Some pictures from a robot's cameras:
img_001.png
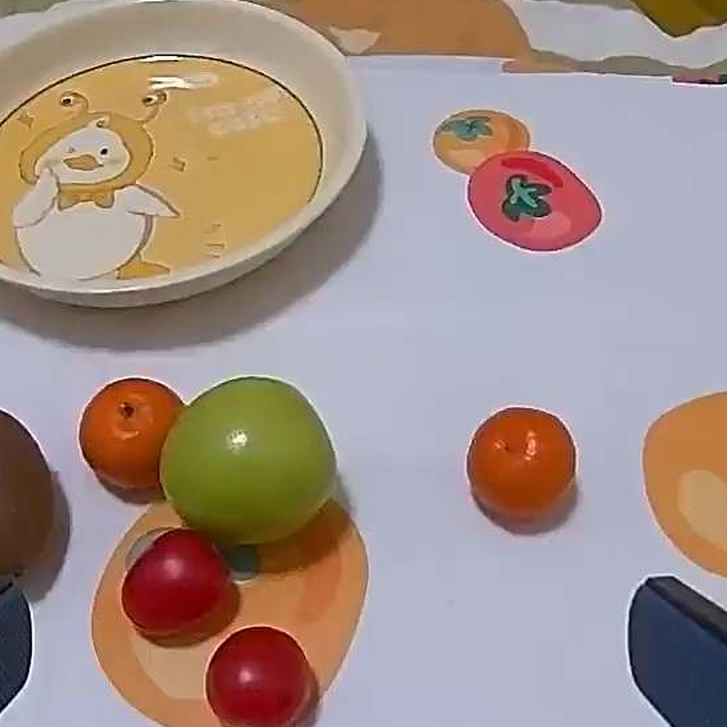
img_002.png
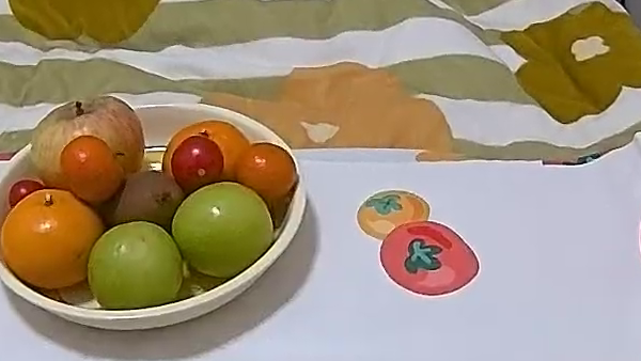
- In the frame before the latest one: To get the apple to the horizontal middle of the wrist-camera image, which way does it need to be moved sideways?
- Right.
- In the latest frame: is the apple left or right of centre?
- Left.
